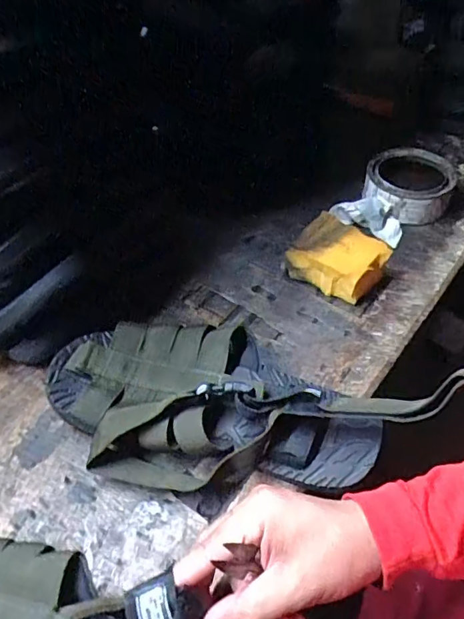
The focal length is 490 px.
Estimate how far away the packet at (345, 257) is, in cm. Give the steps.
Endpoints: (297, 237), (378, 281)
True size ~ 10.0 cm
Size in pixels = sqrt((378 - 297)**2 + (281 - 237)**2) = 92 px
Distance = focal length * true size / size in pixels = 490 * 10.0 / 92 = 53.3 cm
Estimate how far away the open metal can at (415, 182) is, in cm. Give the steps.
Endpoints: (363, 184), (456, 184)
True size ~ 11.7 cm
Size in pixels = 456 - 363 = 93 px
Distance = focal length * true size / size in pixels = 490 * 11.7 / 93 = 61.6 cm
